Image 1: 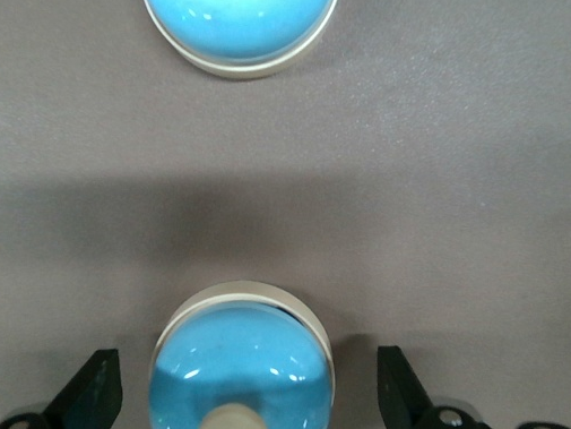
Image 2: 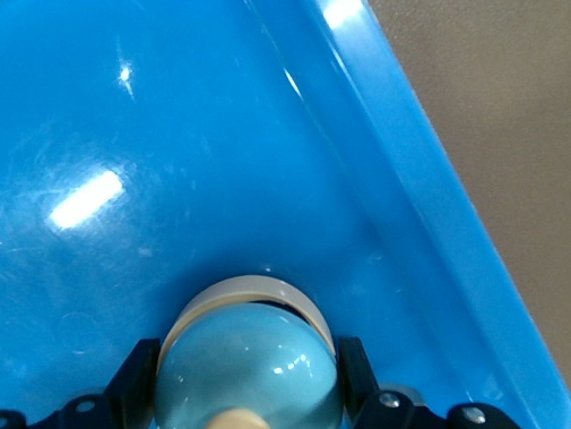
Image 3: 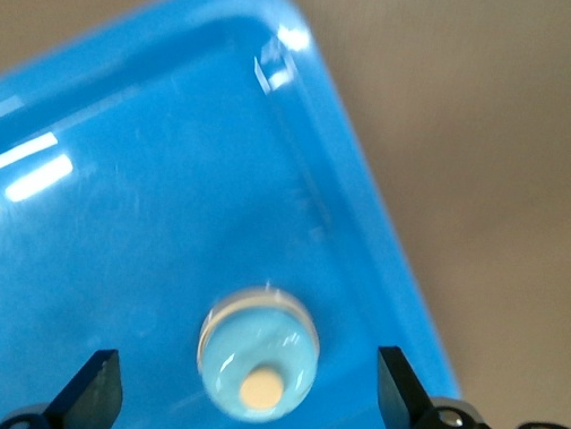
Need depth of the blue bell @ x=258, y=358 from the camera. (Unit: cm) 20.6
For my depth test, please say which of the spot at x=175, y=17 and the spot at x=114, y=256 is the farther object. spot at x=114, y=256
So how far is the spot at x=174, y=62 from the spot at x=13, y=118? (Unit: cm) 7.3
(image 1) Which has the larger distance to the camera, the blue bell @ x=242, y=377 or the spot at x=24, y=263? spot at x=24, y=263
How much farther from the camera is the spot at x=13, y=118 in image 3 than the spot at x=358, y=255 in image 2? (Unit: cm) 2.7
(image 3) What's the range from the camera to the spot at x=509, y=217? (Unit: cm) 24.4
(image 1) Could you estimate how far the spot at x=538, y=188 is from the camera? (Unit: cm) 14.9
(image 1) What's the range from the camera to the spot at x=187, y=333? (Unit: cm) 13.1
